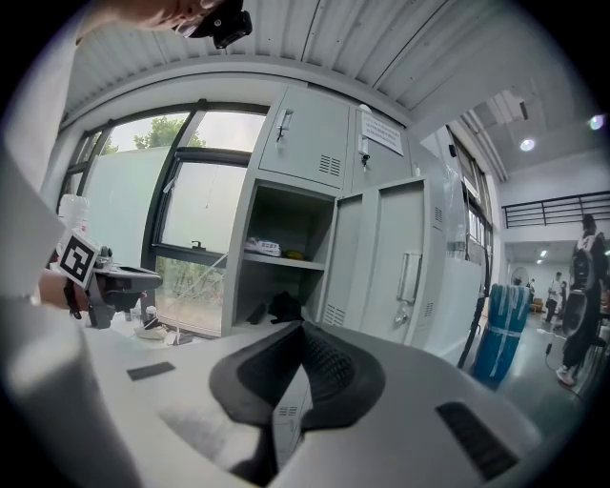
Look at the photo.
How far from the camera would you say the surface at [267, 167] is?
A. 37.3 cm
B. 16.9 cm
C. 55.5 cm
D. 25.1 cm
Answer: A
Between the surface at [358, 361] and the surface at [267, 167], what's the distance?
A. 44.4 cm
B. 11.2 cm
C. 28.0 cm
D. 17.7 cm
Answer: A
Please tell me the depth of the surface at [346, 206] as seen from the camera.
A. 19.1 cm
B. 39.9 cm
C. 83.3 cm
Answer: B
How far back from the lens is the surface at [358, 361]?
A. 2.3 cm
B. 5.1 cm
Answer: B
